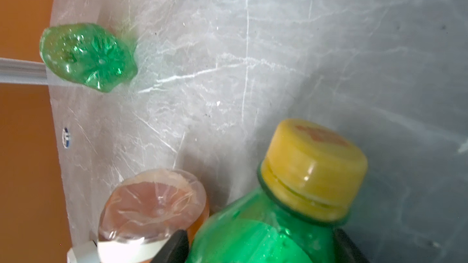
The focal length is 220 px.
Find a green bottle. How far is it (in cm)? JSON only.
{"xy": [84, 54], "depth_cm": 18.7}
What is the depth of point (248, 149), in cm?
13.2
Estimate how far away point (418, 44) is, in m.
0.078
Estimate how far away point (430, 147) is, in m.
0.077
